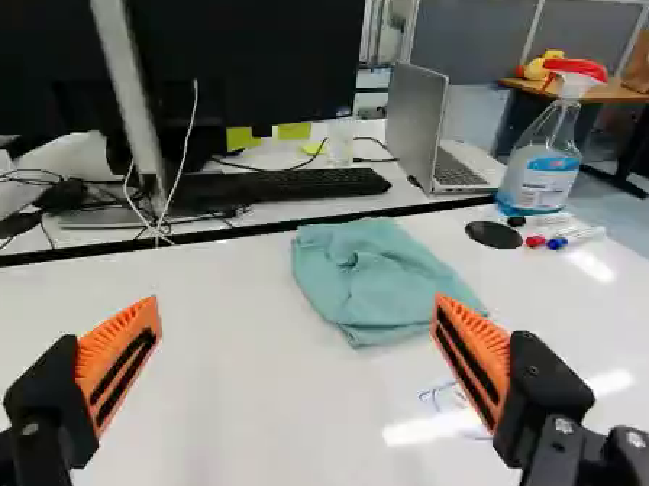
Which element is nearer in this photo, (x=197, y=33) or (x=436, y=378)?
(x=436, y=378)

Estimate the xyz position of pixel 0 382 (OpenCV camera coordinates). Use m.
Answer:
(-0.338, 0.147, 0.331)

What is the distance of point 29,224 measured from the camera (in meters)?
0.556

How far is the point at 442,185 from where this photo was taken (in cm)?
73.7

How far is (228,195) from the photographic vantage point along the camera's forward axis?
645mm

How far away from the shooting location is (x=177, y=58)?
1.717ft

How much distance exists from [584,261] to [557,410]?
1.888ft

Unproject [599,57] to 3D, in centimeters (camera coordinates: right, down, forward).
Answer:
(201.7, -138.1, 265.7)

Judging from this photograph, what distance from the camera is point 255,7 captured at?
530mm

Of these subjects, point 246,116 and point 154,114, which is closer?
point 154,114

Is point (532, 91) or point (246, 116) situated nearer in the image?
point (246, 116)

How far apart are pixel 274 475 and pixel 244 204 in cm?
46.6

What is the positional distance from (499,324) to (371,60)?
589.1 cm

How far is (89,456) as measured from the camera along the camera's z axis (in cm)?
11.8

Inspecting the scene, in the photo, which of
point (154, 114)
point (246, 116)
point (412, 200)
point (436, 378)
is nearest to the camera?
point (436, 378)

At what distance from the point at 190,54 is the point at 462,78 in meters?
2.280

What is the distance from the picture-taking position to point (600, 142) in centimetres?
306.9

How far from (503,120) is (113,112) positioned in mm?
2753

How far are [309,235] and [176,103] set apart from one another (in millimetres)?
338

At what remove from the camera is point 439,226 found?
2.135 feet

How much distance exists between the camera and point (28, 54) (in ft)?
1.383

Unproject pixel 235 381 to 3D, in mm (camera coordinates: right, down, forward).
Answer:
(-95, 144, 361)

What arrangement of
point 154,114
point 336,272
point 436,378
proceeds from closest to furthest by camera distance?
point 436,378 < point 336,272 < point 154,114
